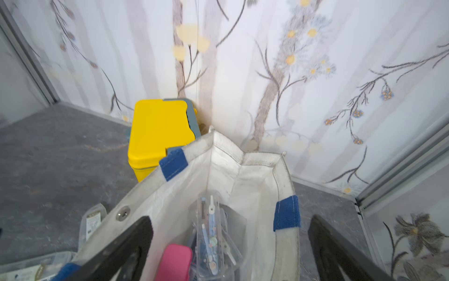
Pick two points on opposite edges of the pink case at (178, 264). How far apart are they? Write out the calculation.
Actual size ≈ 4.9 cm
Opposite edges: (160, 261), (190, 266)
Size in the image = sqrt((190 - 160)^2 + (266 - 261)^2) = 30 px
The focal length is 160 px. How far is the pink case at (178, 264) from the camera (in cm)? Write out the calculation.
Depth = focal length * actual size / size in the image = 160 * 4.9 / 30 = 26.1 cm
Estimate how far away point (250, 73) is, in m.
0.403
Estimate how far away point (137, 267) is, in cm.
8.5
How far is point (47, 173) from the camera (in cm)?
44.2
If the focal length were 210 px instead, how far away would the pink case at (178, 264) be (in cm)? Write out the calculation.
Depth = focal length * actual size / size in the image = 210 * 4.9 / 30 = 34.3 cm
